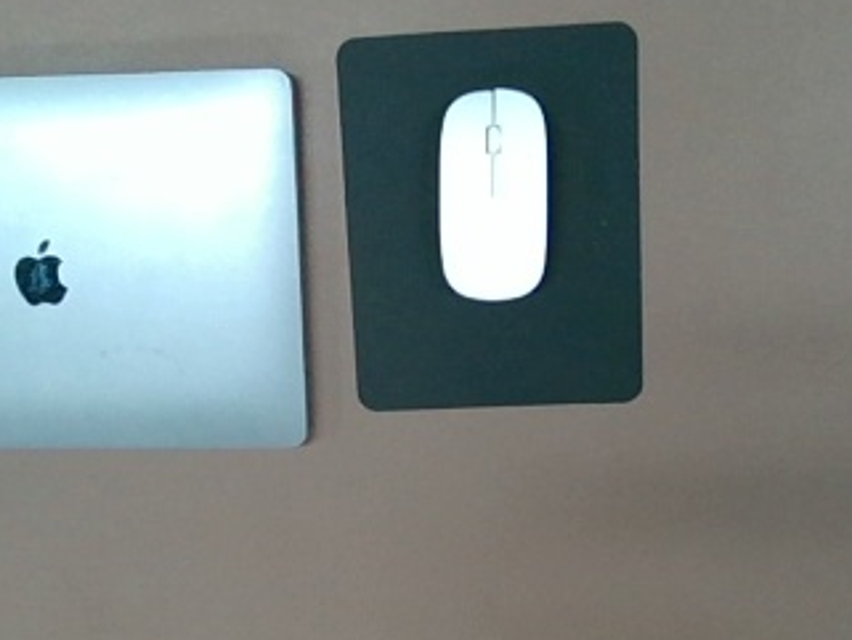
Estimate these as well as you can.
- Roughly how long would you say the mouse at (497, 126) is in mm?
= 116
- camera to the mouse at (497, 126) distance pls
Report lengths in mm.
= 562
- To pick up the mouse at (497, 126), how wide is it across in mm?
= 60
